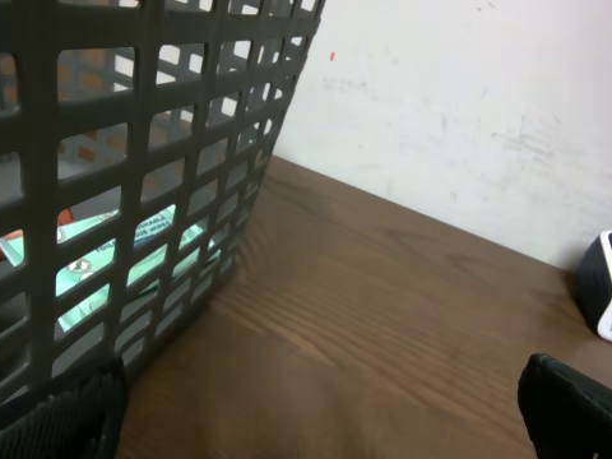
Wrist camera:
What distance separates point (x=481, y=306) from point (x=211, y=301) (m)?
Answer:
0.284 meters or so.
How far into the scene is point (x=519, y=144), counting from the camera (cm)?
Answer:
52.6 centimeters from the camera.
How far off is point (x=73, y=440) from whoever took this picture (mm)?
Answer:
I'd estimate 82 millimeters.
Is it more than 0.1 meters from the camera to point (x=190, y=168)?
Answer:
yes
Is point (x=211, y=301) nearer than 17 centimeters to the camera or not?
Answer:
no
